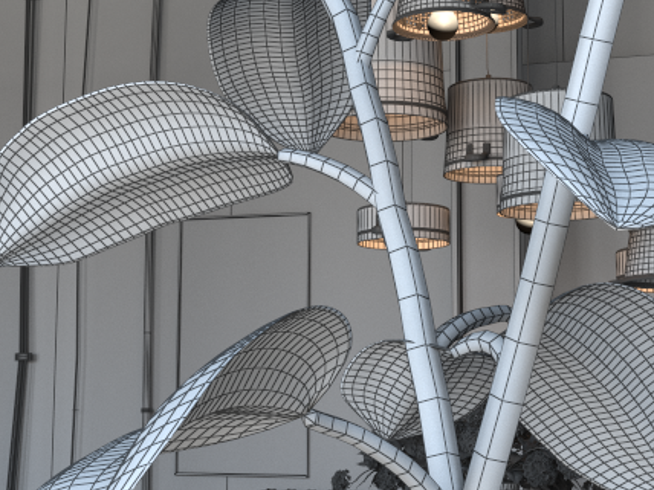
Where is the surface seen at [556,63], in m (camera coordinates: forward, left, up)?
(6.45, -1.09, 0.86)

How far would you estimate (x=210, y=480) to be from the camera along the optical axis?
6872mm

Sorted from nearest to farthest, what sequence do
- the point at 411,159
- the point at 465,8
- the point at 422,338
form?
the point at 422,338 < the point at 465,8 < the point at 411,159

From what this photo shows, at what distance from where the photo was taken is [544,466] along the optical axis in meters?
3.80

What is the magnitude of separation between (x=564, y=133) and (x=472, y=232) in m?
5.74

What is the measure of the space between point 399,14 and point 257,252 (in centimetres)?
325

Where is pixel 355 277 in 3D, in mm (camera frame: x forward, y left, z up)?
(6786, -141, -161)

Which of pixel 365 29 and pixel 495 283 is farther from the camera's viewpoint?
pixel 495 283

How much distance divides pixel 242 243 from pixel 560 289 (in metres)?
1.67

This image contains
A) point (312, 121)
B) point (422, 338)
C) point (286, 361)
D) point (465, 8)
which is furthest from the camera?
point (465, 8)

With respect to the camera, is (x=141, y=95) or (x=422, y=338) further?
(x=141, y=95)

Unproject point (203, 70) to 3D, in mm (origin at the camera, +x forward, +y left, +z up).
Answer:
(7177, 653, 924)

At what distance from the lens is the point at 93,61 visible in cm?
738

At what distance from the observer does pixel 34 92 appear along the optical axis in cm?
746

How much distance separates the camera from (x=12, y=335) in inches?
288

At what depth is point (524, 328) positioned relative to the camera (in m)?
0.37

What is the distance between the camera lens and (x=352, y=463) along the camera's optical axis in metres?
6.67

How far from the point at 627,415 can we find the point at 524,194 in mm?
2906

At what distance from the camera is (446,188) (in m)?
6.53

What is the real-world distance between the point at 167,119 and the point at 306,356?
17 centimetres

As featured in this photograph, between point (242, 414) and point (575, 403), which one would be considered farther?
point (575, 403)

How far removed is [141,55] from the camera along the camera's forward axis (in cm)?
730

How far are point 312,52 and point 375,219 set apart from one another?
394cm
